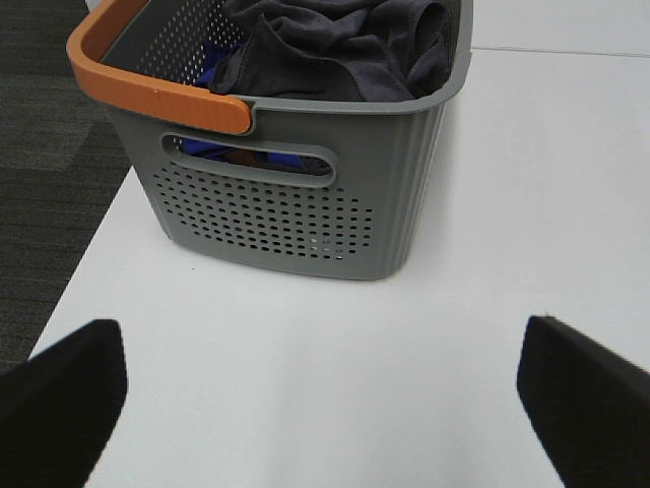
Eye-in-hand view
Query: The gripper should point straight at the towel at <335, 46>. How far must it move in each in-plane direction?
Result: 1.9 centimeters right, 5.8 centimeters up
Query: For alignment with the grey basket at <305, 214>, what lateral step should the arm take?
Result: 1.0 centimeters left
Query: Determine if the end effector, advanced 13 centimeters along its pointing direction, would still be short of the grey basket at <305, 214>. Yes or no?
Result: Yes
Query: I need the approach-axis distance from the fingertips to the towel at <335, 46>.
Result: Approximately 43.8 centimeters
